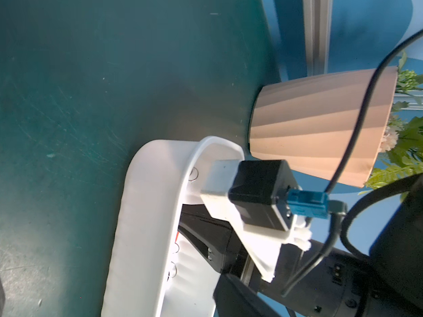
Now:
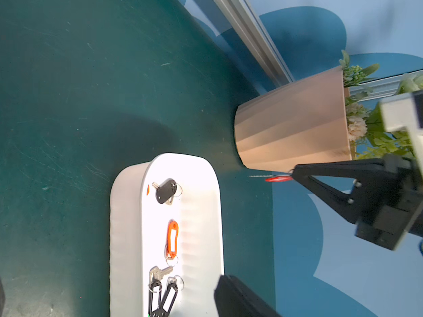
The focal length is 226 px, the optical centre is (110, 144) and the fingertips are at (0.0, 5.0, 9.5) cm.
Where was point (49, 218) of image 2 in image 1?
[50, 195]
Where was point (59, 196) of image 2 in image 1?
[66, 168]
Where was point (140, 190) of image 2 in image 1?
[180, 177]
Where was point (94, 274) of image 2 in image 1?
[92, 263]
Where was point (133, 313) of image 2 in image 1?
[138, 313]
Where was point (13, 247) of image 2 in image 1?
out of view
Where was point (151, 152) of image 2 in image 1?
[178, 125]
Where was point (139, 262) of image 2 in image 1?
[160, 263]
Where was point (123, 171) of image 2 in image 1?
[148, 146]
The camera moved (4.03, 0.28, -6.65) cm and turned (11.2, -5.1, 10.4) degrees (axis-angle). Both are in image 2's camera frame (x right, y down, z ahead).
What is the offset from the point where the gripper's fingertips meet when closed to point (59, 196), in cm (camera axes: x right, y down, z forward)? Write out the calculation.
Same point in image 1: (66, 168)
Lens distortion: small
Without the rotation = (66, 168) rotated by (-11.2, 5.1, -10.4) degrees = (94, 220)
Shift in x = 94 - 59 = 35 px
Pixels from centre = 94 - 110 = -16 px
Depth = (focal length * move right - pixels from centre * move ahead) / shift = (226 * 4.03 - (-16) * (-6.65)) / 35 = (910.78 - 106.4) / 35 = 804.38 / 35 = 23.0 cm
Right of the camera ≈ -5.2 cm
Down from the camera ≈ 4.9 cm
From the fingertips = (right, down, depth) - fingertips = (-5.2, 4.9, 23.0) - (0.0, 5.0, 9.5) = (-5.2, -0.1, 13.5) cm
Between the fingers? no
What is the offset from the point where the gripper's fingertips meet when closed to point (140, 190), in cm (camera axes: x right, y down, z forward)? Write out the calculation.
Same point in image 1: (180, 177)
Lens distortion: small
Without the rotation = (180, 177) rotated by (-11.2, 5.1, -10.4) degrees = (216, 209)
Shift in x = 216 - 140 = 76 px
Pixels from centre = 216 - 110 = 106 px
Depth = (focal length * move right - pixels from centre * move ahead) / shift = (226 * 4.03 - 106 * (-6.65)) / 76 = (910.78 - (-704.9)) / 76 = 1615.68 / 76 = 21.3 cm
Right of the camera ≈ 2.8 cm
Down from the camera ≈ 4.0 cm
From the fingertips = (right, down, depth) - fingertips = (2.8, 4.0, 21.3) - (0.0, 5.0, 9.5) = (2.8, -1.0, 11.8) cm
Between the fingers? no
